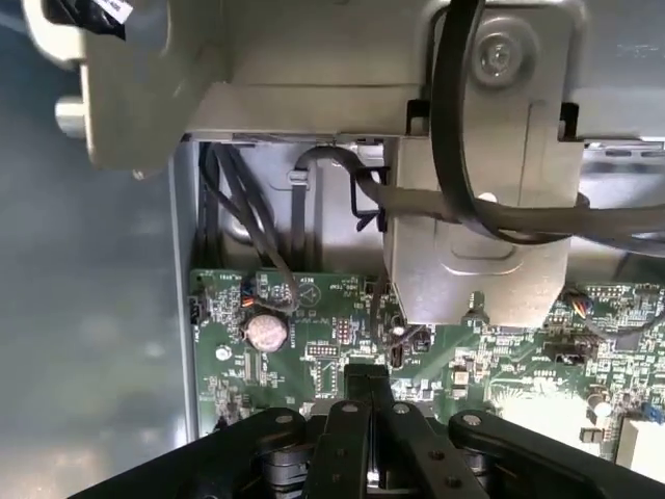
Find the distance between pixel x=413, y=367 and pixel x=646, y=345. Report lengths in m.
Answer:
0.117 meters
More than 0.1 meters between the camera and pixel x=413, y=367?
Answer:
yes
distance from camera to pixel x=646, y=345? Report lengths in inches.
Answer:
8.0 inches
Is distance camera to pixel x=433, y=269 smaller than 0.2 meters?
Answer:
yes
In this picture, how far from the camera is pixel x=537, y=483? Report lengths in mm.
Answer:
88 millimeters
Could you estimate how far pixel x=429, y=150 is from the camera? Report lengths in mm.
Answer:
109 millimeters
